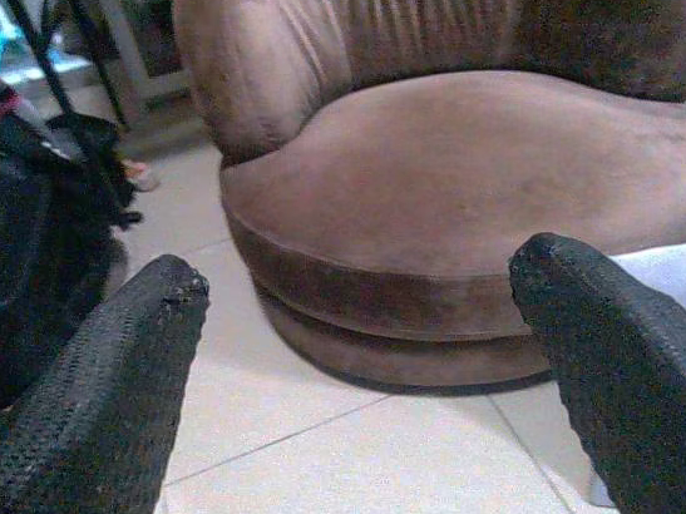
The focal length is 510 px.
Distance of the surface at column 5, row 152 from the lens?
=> I'd estimate 116.8 cm.
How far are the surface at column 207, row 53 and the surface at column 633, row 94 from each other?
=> Just about 70.0 cm.
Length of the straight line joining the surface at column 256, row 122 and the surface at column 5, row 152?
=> About 75.9 cm, straight-line.
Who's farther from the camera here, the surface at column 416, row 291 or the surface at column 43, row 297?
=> The surface at column 43, row 297 is the more distant one.
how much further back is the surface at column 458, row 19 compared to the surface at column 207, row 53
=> Roughly 21.3 cm.
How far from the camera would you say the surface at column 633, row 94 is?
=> About 87.0 cm from the camera.
